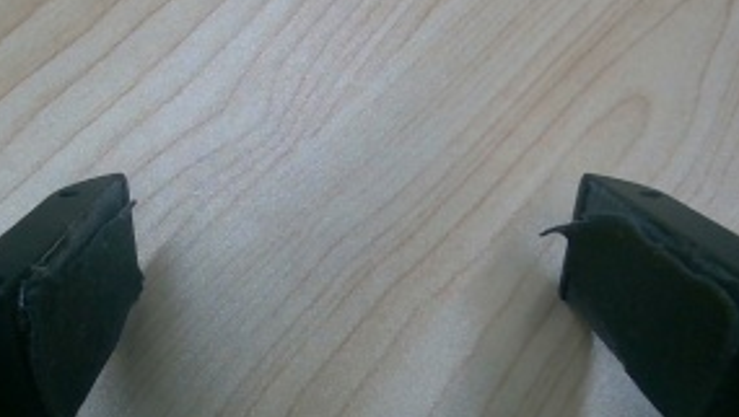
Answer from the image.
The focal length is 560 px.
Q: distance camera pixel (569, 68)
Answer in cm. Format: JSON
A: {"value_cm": 13.0}
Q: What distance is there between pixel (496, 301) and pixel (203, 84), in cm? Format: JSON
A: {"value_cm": 7.4}
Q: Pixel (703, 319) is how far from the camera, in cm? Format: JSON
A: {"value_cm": 6.9}
